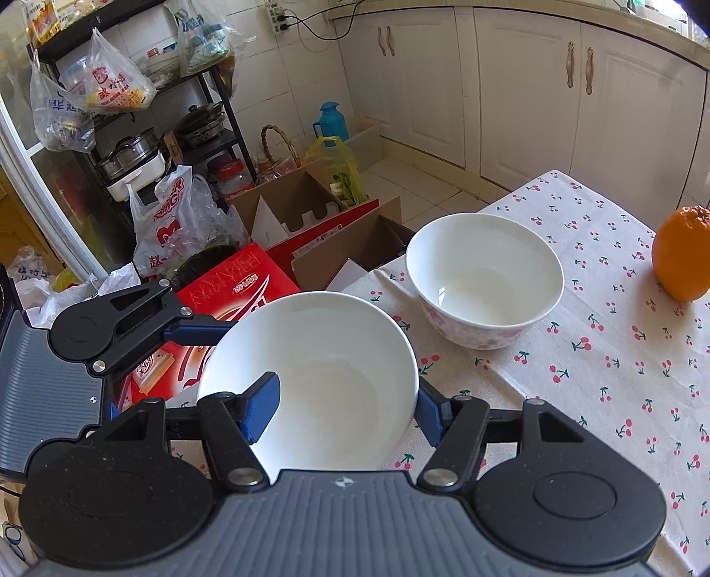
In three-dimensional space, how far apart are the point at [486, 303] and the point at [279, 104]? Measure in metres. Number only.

1.559

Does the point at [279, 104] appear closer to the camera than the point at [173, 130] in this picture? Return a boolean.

False

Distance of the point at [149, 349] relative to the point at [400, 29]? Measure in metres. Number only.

1.416

